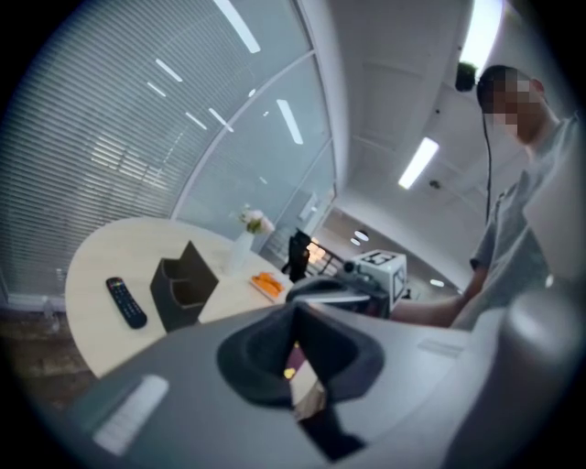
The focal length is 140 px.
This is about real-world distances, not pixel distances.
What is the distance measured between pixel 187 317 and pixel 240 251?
1.168ft

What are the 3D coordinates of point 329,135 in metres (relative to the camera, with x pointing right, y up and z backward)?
(0.437, 1.312, -1.552)

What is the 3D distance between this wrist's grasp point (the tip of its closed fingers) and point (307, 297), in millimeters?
40

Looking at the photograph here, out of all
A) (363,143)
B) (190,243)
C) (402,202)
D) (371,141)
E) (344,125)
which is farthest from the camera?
(402,202)

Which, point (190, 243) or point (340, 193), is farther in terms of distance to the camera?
point (340, 193)

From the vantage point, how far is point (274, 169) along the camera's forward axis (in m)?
1.159

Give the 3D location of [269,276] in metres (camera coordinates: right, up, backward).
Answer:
(-0.121, -0.191, -0.615)

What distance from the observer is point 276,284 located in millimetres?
600

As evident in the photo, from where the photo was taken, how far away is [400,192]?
112.15 inches

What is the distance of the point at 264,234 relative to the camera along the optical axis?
62.96 inches

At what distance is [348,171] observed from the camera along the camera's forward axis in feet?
9.569

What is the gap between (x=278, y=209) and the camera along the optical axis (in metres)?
1.557

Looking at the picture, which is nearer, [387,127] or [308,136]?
[308,136]

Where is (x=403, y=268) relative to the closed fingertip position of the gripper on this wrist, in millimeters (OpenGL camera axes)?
(156, 2, -66)

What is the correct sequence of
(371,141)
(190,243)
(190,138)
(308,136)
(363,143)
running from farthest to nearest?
1. (363,143)
2. (371,141)
3. (308,136)
4. (190,138)
5. (190,243)

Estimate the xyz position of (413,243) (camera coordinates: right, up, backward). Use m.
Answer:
(2.765, -0.195, -2.668)

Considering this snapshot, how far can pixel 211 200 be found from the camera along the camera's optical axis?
822 millimetres

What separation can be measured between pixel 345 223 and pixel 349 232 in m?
0.290

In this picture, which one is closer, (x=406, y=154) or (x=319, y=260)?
(x=406, y=154)

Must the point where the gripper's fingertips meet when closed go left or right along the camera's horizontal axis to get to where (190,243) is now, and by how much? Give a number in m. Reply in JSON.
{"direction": "left", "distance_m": 0.277}

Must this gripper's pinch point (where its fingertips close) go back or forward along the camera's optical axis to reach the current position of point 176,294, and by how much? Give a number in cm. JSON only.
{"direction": "forward", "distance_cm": 13.8}

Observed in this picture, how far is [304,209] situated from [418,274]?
13.805ft

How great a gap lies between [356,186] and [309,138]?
7.804 feet

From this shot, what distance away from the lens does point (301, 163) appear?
1.438 m

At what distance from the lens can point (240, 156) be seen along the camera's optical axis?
2.696 feet

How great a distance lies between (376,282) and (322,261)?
3515mm

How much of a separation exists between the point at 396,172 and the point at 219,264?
12.077 feet
